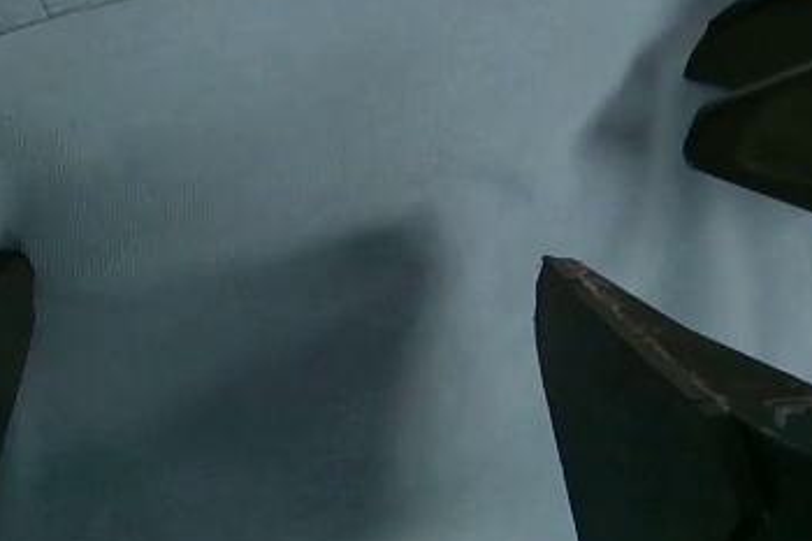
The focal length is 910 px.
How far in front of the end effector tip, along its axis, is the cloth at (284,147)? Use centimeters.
2.4 cm
